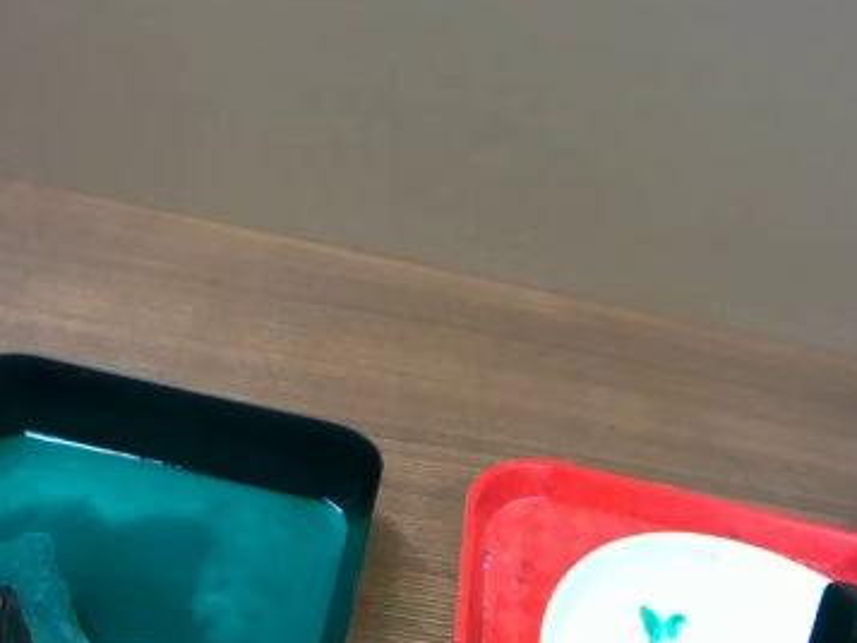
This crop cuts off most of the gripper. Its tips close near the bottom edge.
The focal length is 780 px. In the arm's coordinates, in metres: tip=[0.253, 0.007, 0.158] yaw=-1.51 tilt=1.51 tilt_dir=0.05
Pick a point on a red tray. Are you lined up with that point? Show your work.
Red tray: at (500, 617)
Where the gripper would land, going straight down: below the image
Gap right in the image ≈ 0.069 m
Gap up in the image ≈ 0.157 m
Image right, in the arm's axes = (cos(yaw), sin(yaw)) = (cos(-1.51), sin(-1.51)) = (0.061, -0.998)
Image up, in the arm's axes = (-sin(yaw), cos(yaw)) = (0.998, 0.061)
Move = gap right × image right + gap up × image up = 0.069 × (0.061, -0.998) + 0.157 × (0.998, 0.061) = (0.161, -0.059) m
Goal = tip + move = (0.253, 0.007) + (0.161, -0.059) = (0.414, -0.052) m
Distance to move = √(0.161² + (-0.059)²) = 0.171 m
Lined up (within 0.02 m)? 0.171 ≥ 0.02, so no
